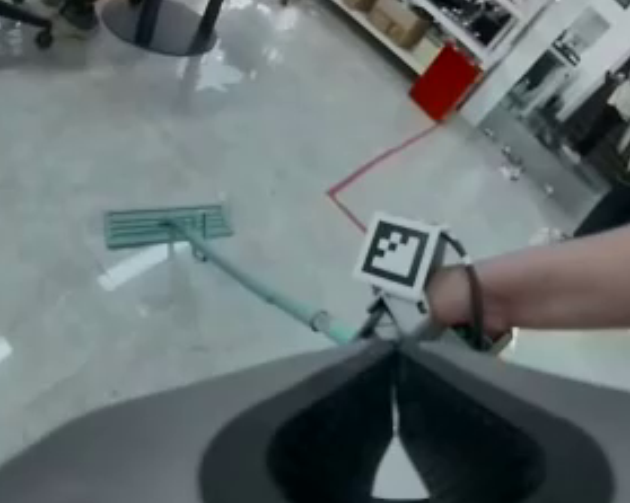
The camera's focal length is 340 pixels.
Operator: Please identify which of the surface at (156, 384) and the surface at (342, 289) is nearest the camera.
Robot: The surface at (156, 384).
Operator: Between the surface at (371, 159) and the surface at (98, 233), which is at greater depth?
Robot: The surface at (371, 159).
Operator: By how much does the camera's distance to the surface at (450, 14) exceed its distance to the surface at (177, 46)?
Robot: About 0.76 m.
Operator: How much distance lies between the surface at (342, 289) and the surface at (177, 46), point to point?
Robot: About 1.20 m.
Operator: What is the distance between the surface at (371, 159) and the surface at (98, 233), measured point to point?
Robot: About 1.11 m.
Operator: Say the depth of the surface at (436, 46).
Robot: About 2.09 m.
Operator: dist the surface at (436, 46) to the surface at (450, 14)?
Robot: About 0.30 m.
